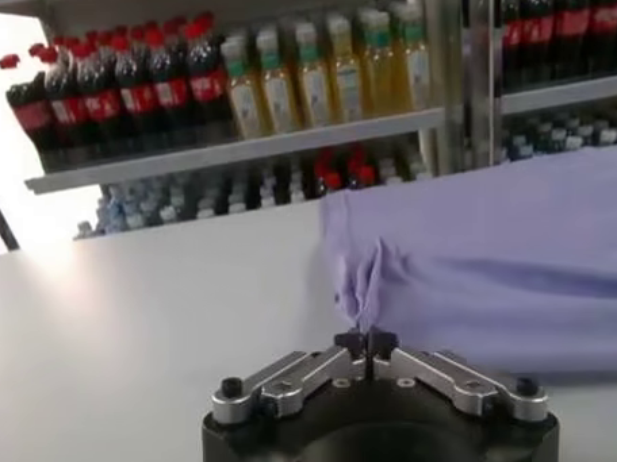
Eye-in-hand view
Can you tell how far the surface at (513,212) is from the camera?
Looks like 35.7 cm.
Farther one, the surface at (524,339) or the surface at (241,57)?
The surface at (241,57) is more distant.
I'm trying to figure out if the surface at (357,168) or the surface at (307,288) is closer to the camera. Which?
The surface at (307,288) is nearer.
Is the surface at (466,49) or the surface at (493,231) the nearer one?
I'd say the surface at (493,231).
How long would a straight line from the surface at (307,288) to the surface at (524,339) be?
Best guess: 14.5 cm.
